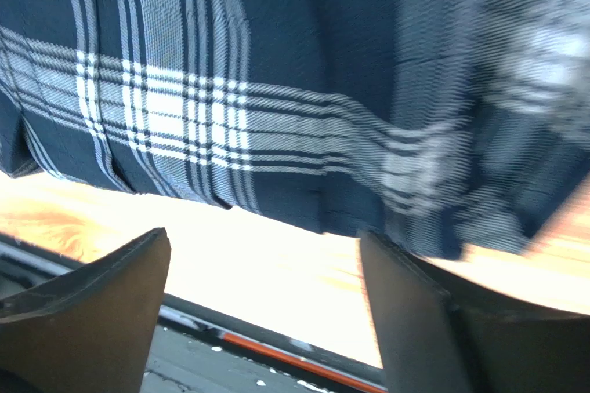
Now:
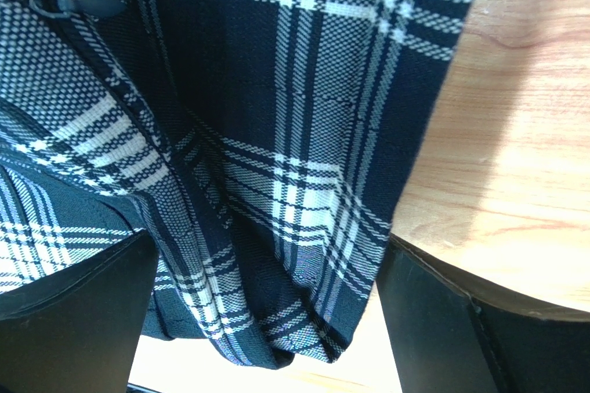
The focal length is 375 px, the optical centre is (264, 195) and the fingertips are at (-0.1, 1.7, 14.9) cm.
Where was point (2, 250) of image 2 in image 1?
[176, 106]
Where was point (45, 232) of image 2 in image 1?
[228, 88]
